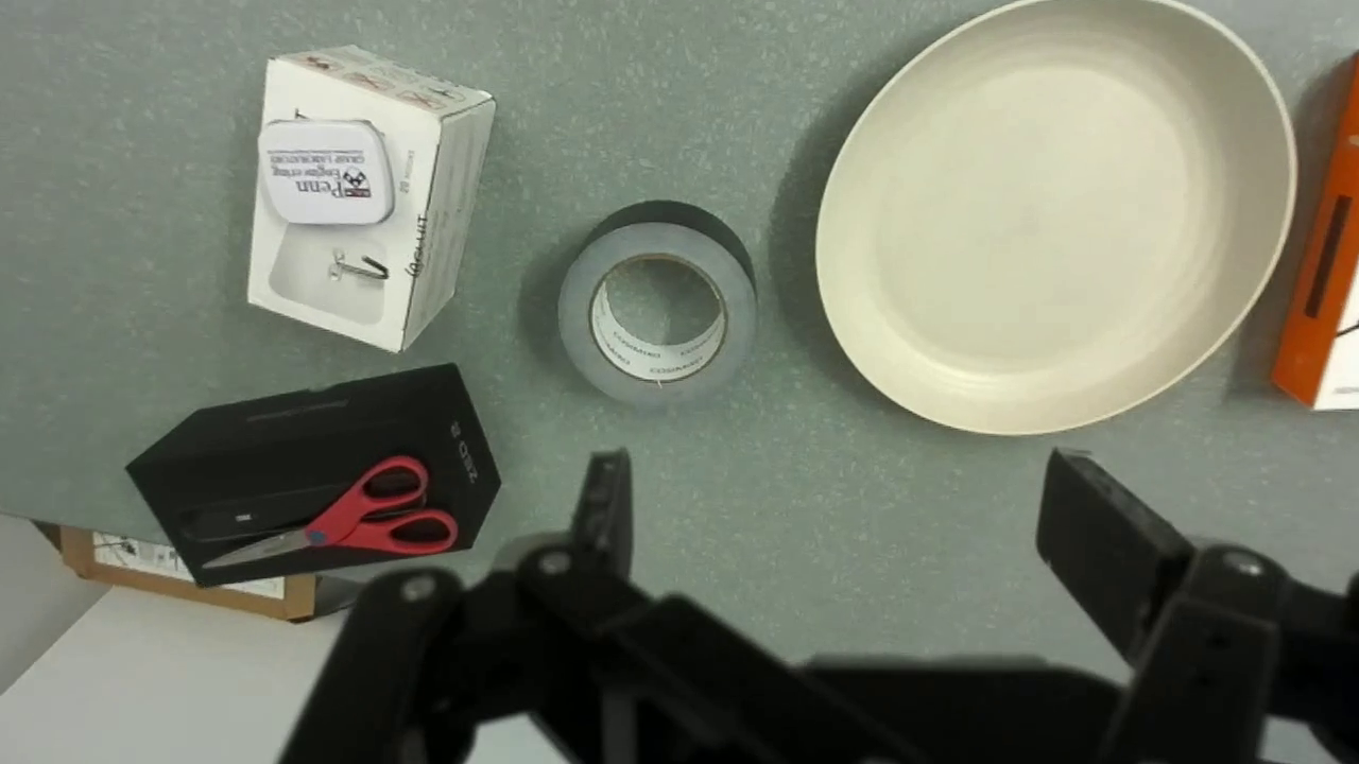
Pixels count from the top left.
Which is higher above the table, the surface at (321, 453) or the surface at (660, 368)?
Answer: surface at (321, 453)
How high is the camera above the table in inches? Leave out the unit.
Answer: 18.6
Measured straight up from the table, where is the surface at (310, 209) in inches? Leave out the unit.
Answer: 4.1
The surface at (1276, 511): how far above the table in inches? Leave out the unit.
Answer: 0.0
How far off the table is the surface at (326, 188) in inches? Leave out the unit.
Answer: 4.1
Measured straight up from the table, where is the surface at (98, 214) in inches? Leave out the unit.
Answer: 0.0
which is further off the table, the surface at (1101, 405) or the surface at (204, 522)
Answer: surface at (204, 522)
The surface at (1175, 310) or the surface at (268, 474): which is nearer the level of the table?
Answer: surface at (1175, 310)
